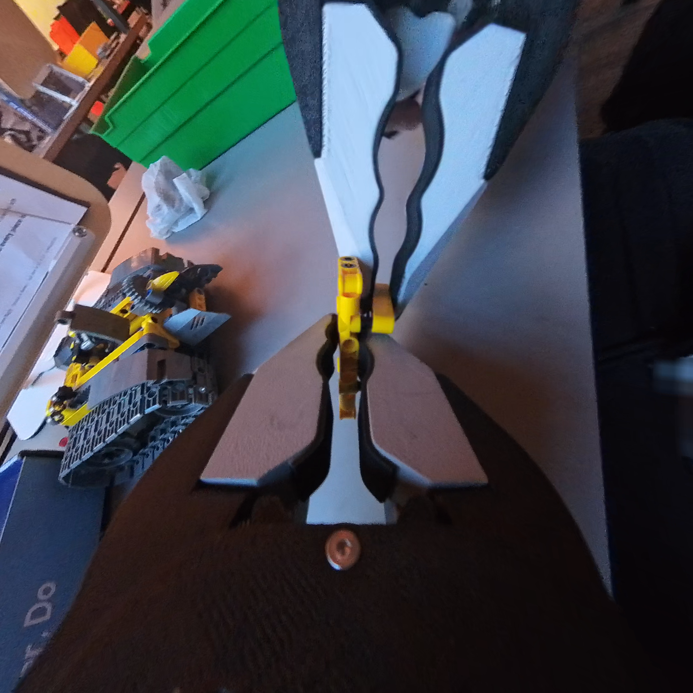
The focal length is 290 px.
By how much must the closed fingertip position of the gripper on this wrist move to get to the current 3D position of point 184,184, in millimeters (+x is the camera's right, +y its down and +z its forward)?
(-182, -168, 176)

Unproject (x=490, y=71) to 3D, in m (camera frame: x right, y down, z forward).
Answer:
(0.047, -0.089, 0.094)

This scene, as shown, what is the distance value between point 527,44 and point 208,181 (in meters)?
0.409

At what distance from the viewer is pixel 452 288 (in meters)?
0.165

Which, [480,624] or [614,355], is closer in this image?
[480,624]

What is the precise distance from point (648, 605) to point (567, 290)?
0.164 m

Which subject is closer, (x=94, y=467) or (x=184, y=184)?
(x=94, y=467)

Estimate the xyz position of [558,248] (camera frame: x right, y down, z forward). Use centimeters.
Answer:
(10.6, -4.9, 14.6)

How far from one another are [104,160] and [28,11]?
4769mm

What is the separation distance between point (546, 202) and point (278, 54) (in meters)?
0.337

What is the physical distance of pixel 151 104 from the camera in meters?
0.341

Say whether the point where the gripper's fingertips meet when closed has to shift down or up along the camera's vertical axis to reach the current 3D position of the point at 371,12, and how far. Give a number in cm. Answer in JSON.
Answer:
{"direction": "up", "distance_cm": 8.8}

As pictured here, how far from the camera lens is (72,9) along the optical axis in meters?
2.767

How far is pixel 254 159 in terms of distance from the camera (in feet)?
1.151

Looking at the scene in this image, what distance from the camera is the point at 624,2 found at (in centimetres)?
100.3

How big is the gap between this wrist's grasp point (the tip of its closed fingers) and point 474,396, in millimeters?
74

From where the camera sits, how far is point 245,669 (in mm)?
38

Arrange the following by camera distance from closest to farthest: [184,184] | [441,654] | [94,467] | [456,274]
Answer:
[441,654]
[456,274]
[94,467]
[184,184]

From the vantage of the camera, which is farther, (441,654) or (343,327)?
(343,327)

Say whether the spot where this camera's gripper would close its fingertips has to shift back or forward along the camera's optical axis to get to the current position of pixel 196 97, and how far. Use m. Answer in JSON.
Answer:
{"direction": "forward", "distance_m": 0.188}

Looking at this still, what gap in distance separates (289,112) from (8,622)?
49.4 centimetres

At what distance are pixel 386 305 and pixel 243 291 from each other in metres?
0.180

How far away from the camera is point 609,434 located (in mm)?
176

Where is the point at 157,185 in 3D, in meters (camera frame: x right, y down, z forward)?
(-0.225, -0.192, 0.345)

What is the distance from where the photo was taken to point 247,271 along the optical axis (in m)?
0.269

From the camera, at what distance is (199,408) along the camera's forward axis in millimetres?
208

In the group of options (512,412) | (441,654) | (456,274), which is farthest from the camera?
(456,274)
